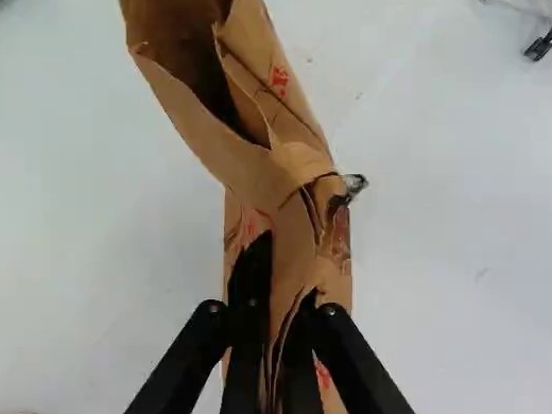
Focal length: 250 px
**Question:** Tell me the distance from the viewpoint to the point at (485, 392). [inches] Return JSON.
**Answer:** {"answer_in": 24.1}

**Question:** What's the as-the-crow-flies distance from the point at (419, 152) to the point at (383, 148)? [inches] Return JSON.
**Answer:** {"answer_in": 4.6}

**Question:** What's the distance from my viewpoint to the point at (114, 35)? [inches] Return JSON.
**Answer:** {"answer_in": 39.4}

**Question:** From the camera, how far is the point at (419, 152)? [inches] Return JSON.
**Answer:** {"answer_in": 32.4}

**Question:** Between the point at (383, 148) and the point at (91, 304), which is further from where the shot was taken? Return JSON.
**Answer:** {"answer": "point at (383, 148)"}

